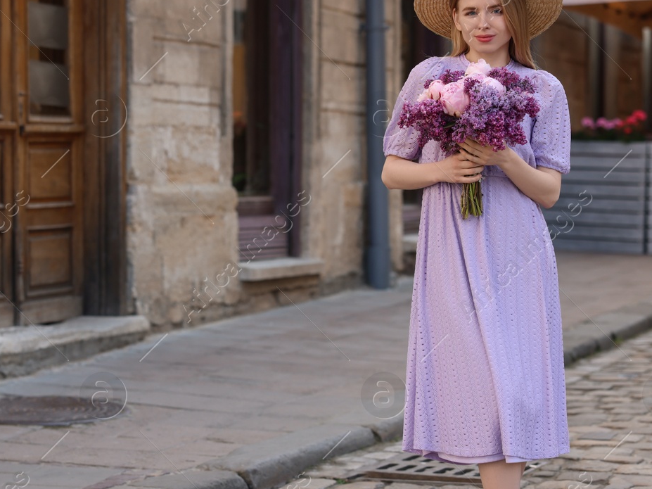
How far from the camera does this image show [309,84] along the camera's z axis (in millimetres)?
11154

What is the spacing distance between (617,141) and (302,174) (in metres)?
4.99

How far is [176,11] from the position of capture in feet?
30.2

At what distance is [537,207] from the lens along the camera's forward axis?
4.00 m

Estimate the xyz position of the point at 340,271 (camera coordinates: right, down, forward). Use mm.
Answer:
(115, 221, 11619)

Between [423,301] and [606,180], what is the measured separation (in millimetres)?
11403

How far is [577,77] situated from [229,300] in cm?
956

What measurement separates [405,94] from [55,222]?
482cm

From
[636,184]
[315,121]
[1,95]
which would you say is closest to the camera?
[1,95]

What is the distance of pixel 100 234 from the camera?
8753 mm

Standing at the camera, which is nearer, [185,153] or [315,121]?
[185,153]

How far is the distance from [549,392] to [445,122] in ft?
2.67

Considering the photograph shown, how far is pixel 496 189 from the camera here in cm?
397

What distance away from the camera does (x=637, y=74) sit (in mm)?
21247

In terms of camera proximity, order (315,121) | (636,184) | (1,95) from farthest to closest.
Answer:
(636,184)
(315,121)
(1,95)

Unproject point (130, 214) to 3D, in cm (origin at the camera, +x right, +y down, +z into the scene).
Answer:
(-122, -18, 871)

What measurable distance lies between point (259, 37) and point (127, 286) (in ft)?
10.2

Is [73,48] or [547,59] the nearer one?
[73,48]

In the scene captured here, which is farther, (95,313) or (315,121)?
(315,121)

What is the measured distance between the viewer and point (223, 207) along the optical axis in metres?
9.78

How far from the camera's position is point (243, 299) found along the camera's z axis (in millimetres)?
10097

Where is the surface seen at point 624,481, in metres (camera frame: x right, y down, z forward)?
(1.14, 0.90, 5.42)

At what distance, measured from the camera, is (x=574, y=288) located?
38.8 ft
